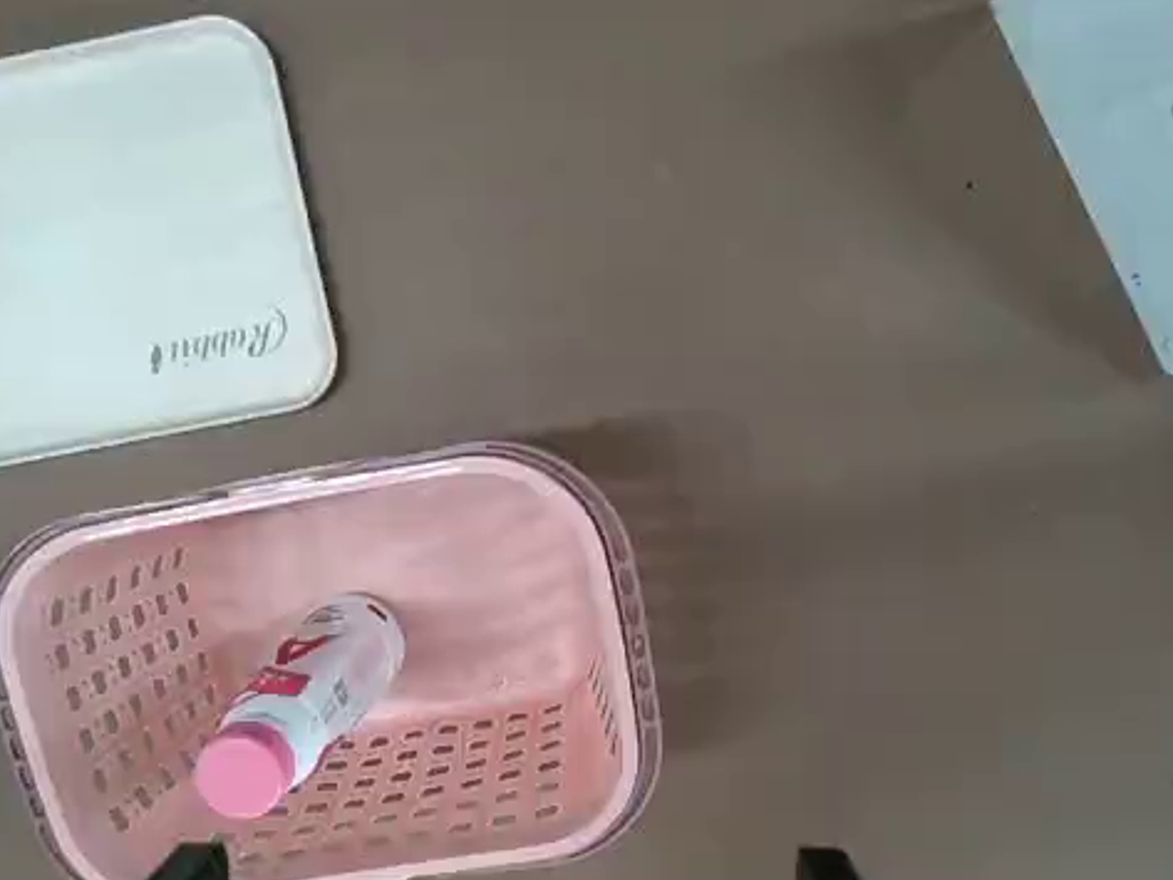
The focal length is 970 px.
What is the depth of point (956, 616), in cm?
59.7
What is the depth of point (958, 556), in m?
0.589
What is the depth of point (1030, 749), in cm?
61.3
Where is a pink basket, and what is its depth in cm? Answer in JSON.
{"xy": [479, 598], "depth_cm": 59.9}
